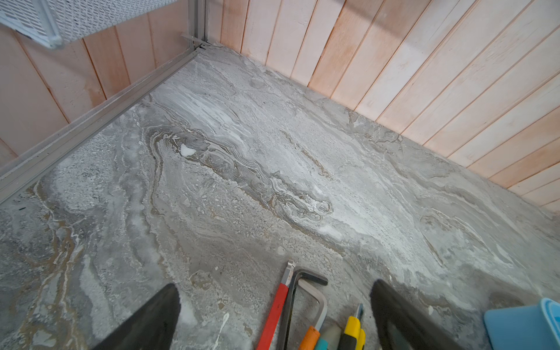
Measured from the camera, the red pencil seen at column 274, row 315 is 19.8 cm away.
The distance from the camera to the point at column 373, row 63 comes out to 44.4 cm.
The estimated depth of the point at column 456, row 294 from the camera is 28.9 cm.
